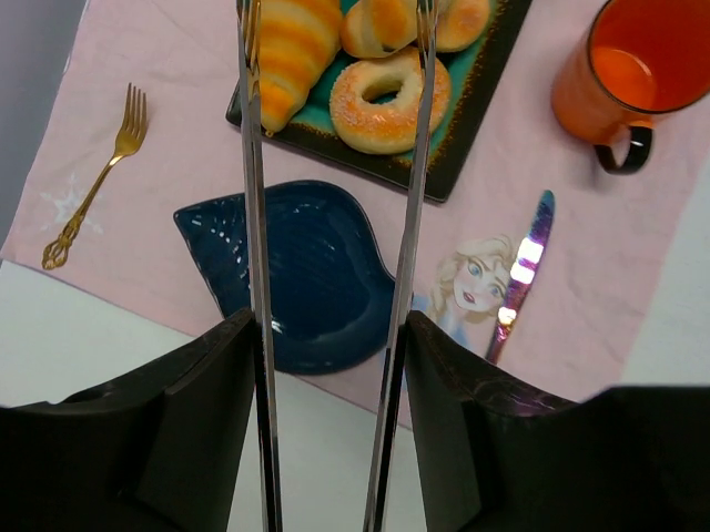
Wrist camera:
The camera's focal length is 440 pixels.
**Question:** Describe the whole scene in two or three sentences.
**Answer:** A pink cloth is spread on a white surface, with baked goods on a dark-edged plate at the top and an empty dark blue dish in the middle. A golden utensil lies on the left, and a shiny iridescent one lies on the right below an orange mug. Two black gripper fingers holding long metal prongs reach in from the bottom.

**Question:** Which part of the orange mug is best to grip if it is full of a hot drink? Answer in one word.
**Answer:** Handle

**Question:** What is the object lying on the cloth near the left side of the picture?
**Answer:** It is a gold-coloured fork with an ornate handle.

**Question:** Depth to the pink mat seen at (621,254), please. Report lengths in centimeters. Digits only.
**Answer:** 35.6

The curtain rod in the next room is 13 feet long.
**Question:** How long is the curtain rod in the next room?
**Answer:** 13 feet

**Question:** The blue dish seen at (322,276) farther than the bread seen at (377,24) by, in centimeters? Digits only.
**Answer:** 7.3

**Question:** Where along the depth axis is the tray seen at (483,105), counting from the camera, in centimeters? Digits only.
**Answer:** 35.7

